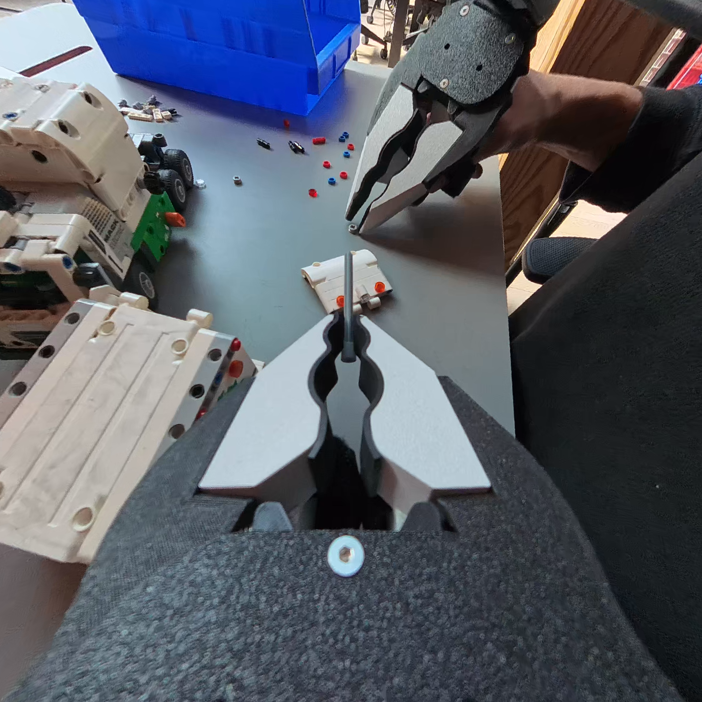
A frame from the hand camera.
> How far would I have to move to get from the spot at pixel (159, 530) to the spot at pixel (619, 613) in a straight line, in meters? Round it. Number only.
0.08
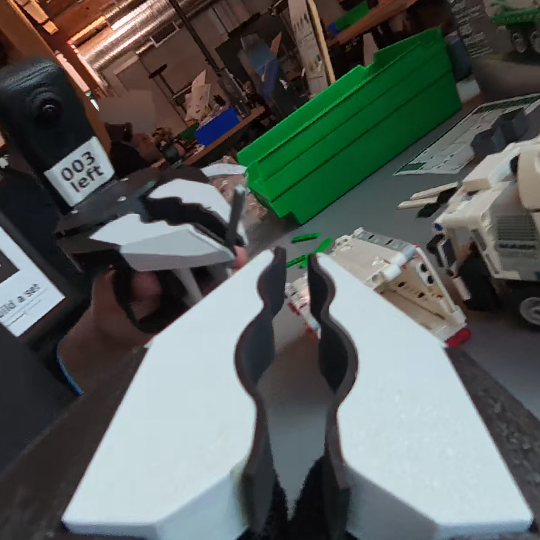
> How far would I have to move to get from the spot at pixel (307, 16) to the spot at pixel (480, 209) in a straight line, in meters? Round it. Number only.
1.15
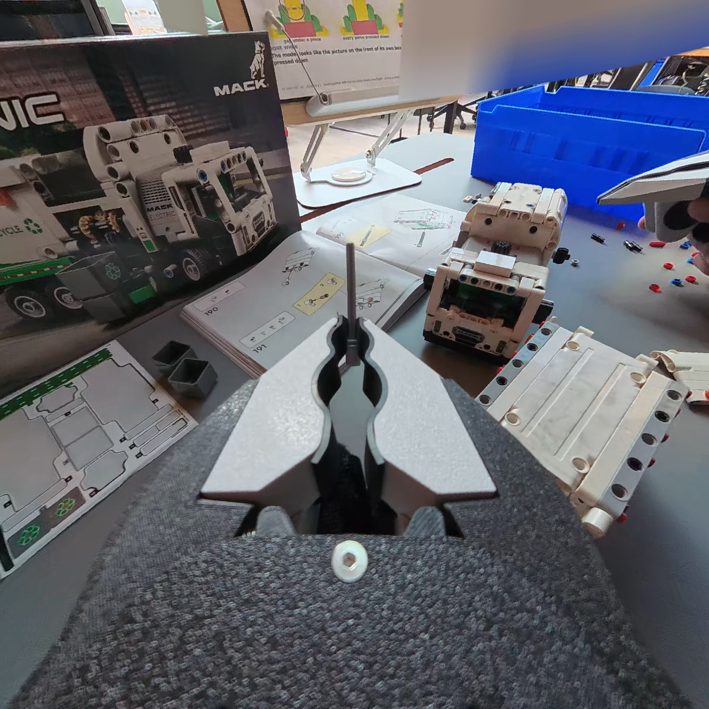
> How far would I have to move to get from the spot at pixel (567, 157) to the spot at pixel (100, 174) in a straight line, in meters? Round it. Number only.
0.54
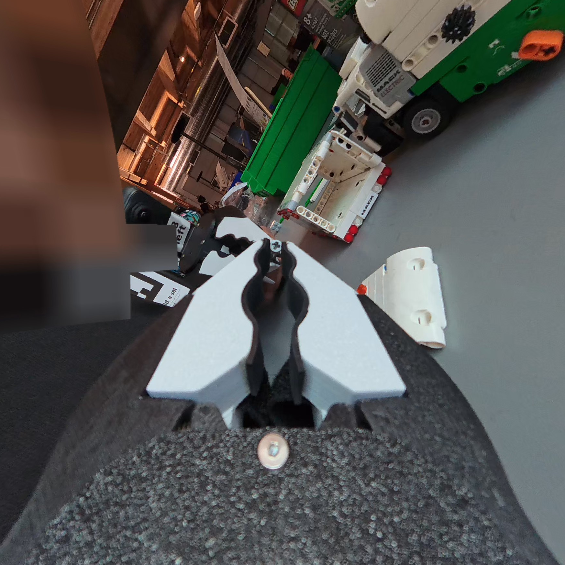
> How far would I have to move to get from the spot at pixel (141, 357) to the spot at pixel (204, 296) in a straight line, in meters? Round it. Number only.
0.03
